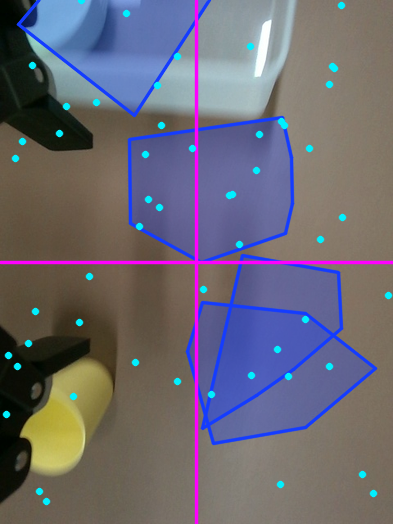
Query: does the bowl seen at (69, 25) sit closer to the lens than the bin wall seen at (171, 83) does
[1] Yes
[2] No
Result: [2]
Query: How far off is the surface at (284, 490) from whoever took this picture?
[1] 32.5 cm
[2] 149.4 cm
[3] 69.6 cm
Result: [1]
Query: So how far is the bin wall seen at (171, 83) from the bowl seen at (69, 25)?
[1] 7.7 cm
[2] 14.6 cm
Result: [2]
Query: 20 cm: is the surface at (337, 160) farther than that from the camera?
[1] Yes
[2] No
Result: [1]
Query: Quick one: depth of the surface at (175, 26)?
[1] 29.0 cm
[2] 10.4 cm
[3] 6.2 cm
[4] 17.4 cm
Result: [1]
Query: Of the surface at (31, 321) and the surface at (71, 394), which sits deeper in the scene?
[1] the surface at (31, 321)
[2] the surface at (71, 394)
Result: [1]
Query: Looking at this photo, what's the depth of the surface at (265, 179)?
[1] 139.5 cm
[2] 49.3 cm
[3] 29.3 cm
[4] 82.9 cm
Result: [3]
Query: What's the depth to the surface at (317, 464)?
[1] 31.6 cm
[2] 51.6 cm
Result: [1]
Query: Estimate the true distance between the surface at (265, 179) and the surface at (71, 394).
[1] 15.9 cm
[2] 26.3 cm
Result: [2]
